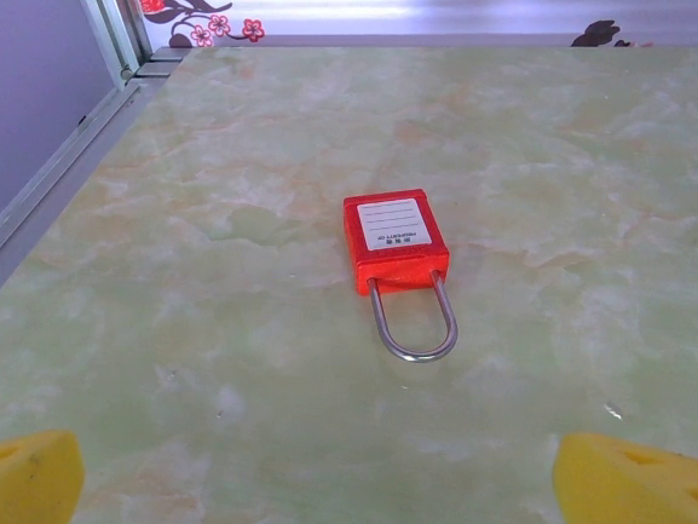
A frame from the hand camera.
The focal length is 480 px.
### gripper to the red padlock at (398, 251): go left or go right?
right

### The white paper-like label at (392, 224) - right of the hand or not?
yes

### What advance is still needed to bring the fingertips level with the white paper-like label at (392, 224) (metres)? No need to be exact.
approx. 0.13 metres

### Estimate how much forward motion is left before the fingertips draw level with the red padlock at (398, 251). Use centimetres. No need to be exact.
approx. 11 centimetres

